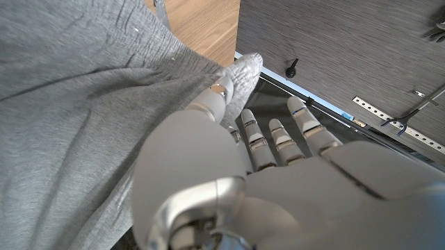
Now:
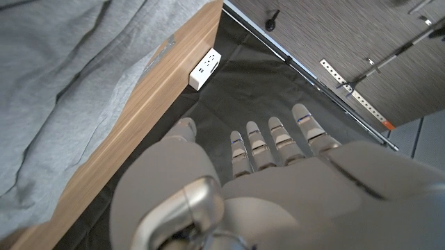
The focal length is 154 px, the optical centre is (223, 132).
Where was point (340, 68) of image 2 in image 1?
[380, 104]
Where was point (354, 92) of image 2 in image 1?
[409, 129]
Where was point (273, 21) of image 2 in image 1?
[293, 68]
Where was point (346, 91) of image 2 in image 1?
[396, 128]
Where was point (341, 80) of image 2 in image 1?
[385, 116]
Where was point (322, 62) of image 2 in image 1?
[356, 99]
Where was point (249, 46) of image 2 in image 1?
[266, 93]
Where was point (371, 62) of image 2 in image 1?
[421, 94]
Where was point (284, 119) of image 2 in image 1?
hidden
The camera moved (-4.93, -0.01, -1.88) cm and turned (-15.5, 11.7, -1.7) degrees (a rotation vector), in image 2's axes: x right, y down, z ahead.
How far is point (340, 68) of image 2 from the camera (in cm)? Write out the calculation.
In image 1: (380, 104)
Lens distortion: small, but non-square pixels can throw off triangulation
Depth ≈ 124.0 cm
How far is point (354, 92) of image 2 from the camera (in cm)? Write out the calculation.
In image 1: (409, 129)
Lens distortion: small
Without the rotation = (409, 129) rotated by (15.5, -11.7, 1.7) degrees = (351, 95)
Shift in x = 351 - 354 = -3 px, too small to triangulate
Depth ≈ 129.3 cm
